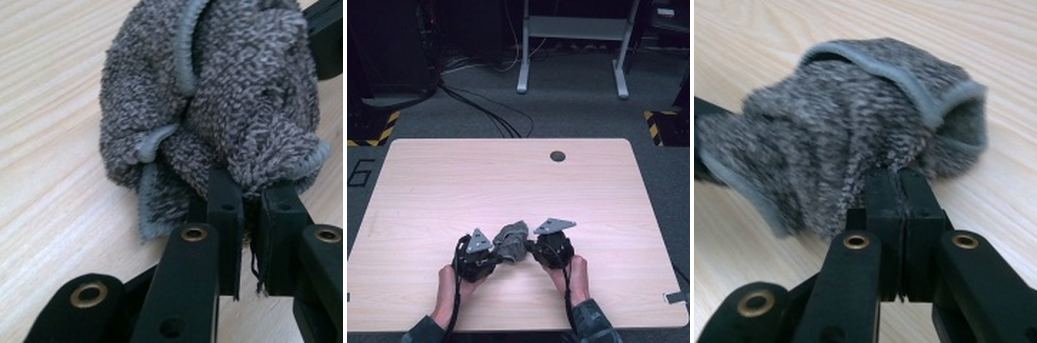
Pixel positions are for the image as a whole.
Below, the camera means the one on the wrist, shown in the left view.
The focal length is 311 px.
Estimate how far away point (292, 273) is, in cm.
7.8
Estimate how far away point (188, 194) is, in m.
0.11
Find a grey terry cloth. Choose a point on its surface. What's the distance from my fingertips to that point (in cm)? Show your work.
Where the fingertips would meet: pixel (243, 192), depth ≈ 11.4 cm
Grey terry cloth: pixel (215, 107), depth ≈ 9.1 cm
Ahead = object depth − fingertip depth = 9.1 − 11.4 = -2.3 cm
Right of the fingertips ≈ -1.0 cm
Down from the fingertips ≈ -2.6 cm
Total distance = √(ahead² + right² + down²) = √((-2.3)² + (-1.0)² + (-2.6)²) = 3.6 cm
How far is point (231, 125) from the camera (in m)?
0.08
